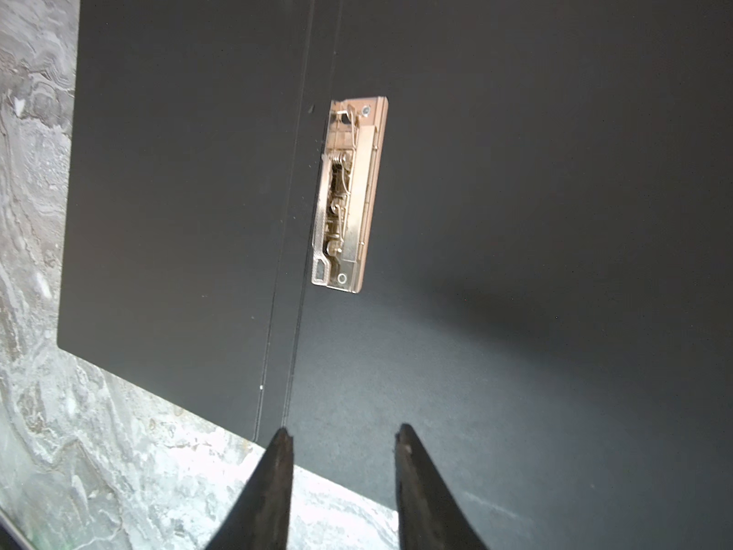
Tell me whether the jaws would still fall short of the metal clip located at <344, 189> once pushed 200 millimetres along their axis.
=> No.
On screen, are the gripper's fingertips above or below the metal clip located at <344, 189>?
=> Below.
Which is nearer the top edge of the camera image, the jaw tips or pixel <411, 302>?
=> Pixel <411, 302>.
